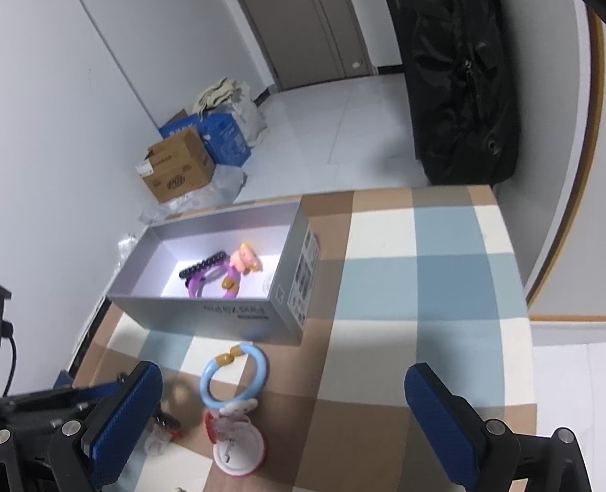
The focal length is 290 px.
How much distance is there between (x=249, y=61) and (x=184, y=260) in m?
2.30

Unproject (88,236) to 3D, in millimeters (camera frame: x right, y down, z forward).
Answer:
(-805, -63, 885)

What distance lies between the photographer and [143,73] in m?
1.08

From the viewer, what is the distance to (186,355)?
0.746 feet

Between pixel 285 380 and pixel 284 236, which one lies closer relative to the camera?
pixel 285 380

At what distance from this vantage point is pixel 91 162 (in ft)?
2.90

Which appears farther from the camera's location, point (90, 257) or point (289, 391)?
point (90, 257)

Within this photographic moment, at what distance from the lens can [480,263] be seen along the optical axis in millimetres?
203

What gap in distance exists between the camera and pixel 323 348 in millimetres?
199

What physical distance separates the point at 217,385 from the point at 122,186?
44.83 inches

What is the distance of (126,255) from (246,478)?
108.2cm

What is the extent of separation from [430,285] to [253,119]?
5.091 feet

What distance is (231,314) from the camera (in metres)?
0.19

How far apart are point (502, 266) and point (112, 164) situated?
4.174ft

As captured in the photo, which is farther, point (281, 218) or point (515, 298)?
point (281, 218)

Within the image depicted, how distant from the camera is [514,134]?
0.32 metres

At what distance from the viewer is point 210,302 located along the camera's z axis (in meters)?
0.18

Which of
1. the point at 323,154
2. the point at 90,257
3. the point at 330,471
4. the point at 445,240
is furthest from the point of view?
the point at 323,154

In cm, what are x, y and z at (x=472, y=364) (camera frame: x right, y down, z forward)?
(11.2, 7.3, 15.4)

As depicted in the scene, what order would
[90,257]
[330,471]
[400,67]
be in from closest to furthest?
[330,471] → [90,257] → [400,67]

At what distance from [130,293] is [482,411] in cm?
31.5

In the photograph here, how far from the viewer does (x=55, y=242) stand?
2.451ft

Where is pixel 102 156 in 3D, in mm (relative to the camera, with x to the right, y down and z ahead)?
(-793, -391, 928)
